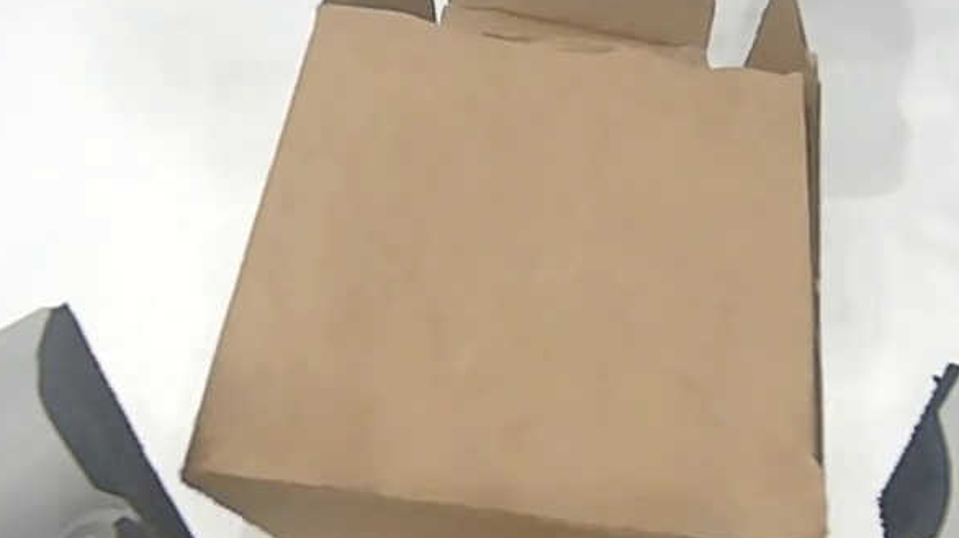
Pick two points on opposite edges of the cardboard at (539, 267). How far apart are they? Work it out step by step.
True size ≈ 8.0 cm
Opposite edges: (255, 223), (818, 311)
Size in the image = √((818 − 255)² + (311 − 223)²) = 570 px
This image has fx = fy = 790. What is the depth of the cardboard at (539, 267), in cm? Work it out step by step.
Depth = focal length × true size ÷ size in the image = 790 × 8.0 ÷ 570 = 11.1 cm
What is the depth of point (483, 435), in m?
0.099
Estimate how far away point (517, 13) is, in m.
0.231
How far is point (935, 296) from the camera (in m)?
0.208
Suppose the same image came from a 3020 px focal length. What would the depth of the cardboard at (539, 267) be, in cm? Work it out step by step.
Depth = focal length × true size ÷ size in the image = 3020 × 8.0 ÷ 570 = 42.4 cm
